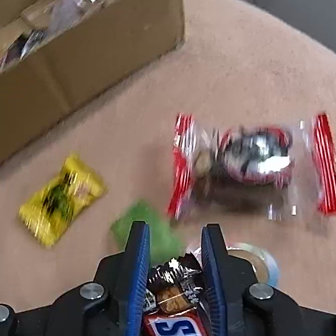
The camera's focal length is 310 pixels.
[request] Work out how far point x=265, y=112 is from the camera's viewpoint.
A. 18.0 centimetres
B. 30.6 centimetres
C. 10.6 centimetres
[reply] A. 18.0 centimetres
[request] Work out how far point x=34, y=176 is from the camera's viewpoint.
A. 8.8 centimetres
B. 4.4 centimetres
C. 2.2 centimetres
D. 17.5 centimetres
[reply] D. 17.5 centimetres
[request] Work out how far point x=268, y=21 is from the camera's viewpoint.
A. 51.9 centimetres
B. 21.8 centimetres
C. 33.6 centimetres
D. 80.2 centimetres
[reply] B. 21.8 centimetres
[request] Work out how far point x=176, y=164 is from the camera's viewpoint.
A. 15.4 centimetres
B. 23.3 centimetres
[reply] A. 15.4 centimetres
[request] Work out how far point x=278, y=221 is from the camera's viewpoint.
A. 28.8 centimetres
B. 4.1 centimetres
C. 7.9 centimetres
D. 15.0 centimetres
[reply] D. 15.0 centimetres
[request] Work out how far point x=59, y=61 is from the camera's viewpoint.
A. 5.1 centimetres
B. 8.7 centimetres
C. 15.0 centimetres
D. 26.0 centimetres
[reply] C. 15.0 centimetres
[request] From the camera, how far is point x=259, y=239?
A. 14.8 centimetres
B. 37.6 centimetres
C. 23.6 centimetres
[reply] A. 14.8 centimetres
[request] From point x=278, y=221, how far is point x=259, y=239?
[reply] 1.4 centimetres
